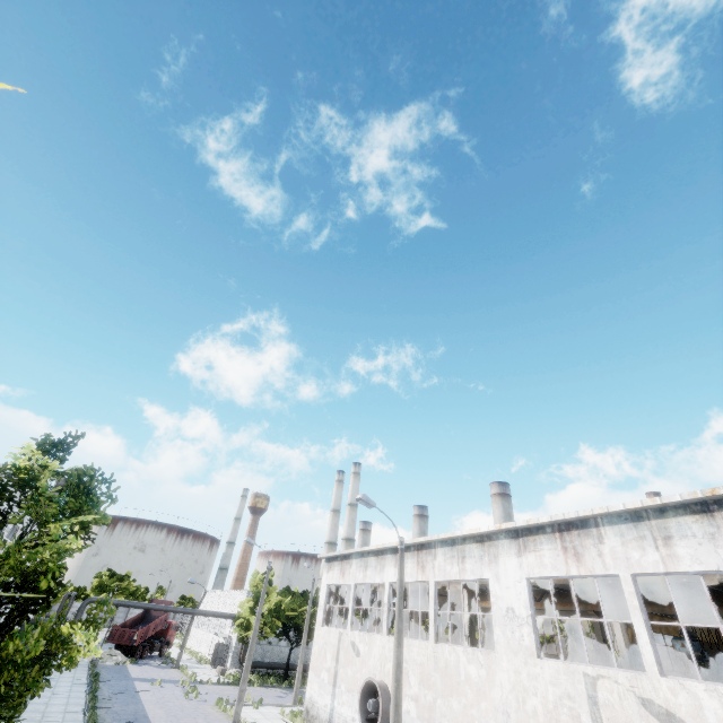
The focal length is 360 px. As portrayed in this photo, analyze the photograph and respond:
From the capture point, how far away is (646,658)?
11.0m

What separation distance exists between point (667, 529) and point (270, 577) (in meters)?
40.9

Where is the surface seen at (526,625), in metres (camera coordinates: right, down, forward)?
(6.53, 10.41, 14.27)

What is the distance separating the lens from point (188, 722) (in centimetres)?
2159

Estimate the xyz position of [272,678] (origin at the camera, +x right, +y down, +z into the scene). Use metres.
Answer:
(-9.57, 34.21, 39.03)

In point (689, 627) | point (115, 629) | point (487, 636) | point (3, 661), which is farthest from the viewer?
point (115, 629)

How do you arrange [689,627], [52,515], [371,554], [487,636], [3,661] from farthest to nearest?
[487,636] > [371,554] > [689,627] > [52,515] > [3,661]

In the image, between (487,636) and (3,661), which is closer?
(3,661)

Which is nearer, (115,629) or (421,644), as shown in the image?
(421,644)

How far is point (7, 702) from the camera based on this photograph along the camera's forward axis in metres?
7.65

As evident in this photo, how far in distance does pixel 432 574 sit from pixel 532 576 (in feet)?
20.2

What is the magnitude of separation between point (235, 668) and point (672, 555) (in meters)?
46.5

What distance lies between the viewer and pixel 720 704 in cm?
943

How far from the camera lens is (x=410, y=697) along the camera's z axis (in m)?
17.5

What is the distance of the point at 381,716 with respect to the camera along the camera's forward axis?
17.8m

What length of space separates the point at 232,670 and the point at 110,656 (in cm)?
1247

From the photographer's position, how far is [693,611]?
21.3 metres

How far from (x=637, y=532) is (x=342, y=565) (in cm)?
2056

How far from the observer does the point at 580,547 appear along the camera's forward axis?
1372 centimetres

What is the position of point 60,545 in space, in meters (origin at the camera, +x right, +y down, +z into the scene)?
(-7.14, 4.36, 8.58)

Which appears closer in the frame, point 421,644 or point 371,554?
point 421,644

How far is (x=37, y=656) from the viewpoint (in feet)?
27.7

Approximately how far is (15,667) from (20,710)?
922 millimetres
